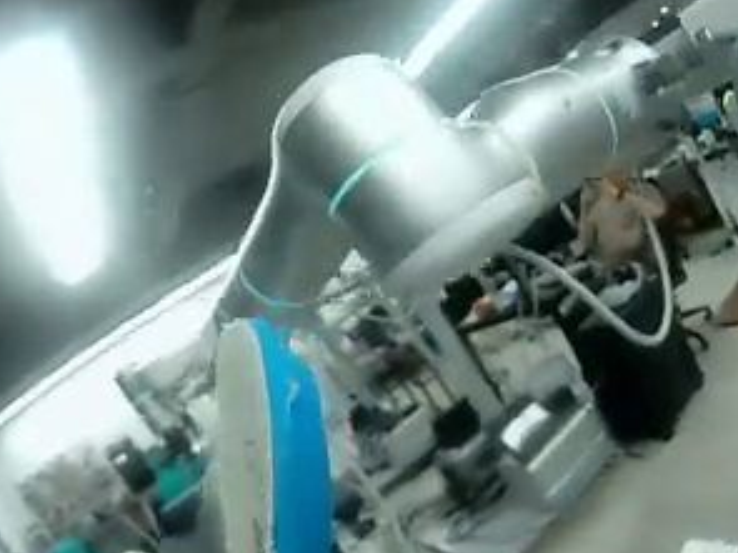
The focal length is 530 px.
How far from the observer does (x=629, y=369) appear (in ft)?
6.416

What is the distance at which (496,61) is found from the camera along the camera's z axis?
649.3 cm

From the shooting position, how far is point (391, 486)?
3.222 metres

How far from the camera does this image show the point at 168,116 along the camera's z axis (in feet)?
11.895

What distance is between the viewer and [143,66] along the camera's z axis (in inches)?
117.82

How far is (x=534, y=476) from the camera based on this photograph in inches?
69.03

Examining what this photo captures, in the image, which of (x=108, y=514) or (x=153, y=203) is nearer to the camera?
(x=153, y=203)

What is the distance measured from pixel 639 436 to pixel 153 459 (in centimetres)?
535.0

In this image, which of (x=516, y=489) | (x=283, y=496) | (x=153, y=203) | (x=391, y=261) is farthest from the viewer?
(x=153, y=203)

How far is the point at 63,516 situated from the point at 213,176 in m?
4.365

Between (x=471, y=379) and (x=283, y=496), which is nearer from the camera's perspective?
(x=283, y=496)

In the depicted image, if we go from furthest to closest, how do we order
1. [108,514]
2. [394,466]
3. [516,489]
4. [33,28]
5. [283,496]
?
[108,514] → [394,466] → [33,28] → [516,489] → [283,496]

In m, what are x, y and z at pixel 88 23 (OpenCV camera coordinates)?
(-1.430, -1.485, 2.382)

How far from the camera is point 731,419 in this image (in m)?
1.705

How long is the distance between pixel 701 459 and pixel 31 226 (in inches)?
178.81

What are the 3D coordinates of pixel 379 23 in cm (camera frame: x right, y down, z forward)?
(16.1, -238.8, 456.9)

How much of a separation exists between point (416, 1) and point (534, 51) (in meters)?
3.013

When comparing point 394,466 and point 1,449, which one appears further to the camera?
point 1,449

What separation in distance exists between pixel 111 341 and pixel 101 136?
3.119 m

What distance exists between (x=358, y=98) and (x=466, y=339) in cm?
194.7

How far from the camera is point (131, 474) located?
17.731 ft

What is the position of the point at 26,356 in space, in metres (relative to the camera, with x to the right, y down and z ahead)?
(-3.943, 0.764, 5.153)

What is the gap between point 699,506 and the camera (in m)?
1.383
